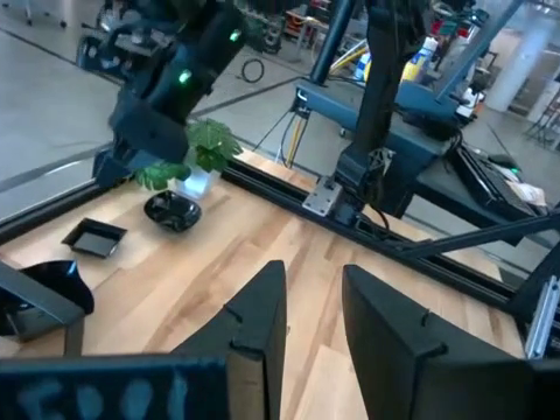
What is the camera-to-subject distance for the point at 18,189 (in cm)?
183.4

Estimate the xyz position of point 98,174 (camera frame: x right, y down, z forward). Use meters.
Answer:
(-0.176, -0.034, 0.368)

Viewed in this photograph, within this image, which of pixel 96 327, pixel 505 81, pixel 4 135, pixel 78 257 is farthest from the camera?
pixel 505 81

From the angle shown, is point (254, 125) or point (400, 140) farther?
point (254, 125)

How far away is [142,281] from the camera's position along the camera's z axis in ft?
1.590

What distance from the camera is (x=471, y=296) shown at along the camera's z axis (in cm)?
69.5

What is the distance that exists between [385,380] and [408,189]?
1004mm

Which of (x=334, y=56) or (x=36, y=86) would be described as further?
(x=36, y=86)

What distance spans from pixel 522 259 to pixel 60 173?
289.9 centimetres

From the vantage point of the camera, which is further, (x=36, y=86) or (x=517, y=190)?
(x=36, y=86)

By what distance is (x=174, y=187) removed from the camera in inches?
26.16

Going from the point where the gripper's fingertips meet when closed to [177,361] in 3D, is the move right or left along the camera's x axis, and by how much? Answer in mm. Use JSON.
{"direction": "left", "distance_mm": 21}

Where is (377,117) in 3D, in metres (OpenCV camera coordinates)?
(0.155, -0.148, 0.602)

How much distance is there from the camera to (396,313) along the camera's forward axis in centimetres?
7.4

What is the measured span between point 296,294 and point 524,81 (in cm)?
482.5

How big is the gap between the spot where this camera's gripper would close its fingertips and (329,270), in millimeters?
532

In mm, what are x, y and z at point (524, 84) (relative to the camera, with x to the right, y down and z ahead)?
(2780, -1426, 4238)

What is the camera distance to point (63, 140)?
7.630ft

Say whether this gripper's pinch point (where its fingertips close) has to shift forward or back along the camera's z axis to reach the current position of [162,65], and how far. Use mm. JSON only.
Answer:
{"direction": "forward", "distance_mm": 232}

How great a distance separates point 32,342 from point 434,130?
3.253ft

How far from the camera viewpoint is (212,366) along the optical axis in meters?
0.035

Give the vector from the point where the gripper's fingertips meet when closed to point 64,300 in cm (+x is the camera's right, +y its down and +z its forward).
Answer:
(-15.4, 4.0, 13.9)

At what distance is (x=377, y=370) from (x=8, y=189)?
2.187 metres

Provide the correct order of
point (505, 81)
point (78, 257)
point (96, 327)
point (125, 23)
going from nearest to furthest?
point (125, 23) → point (96, 327) → point (78, 257) → point (505, 81)

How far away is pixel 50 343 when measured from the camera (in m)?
0.380

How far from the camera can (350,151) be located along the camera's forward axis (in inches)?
26.11

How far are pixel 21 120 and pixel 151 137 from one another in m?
2.612
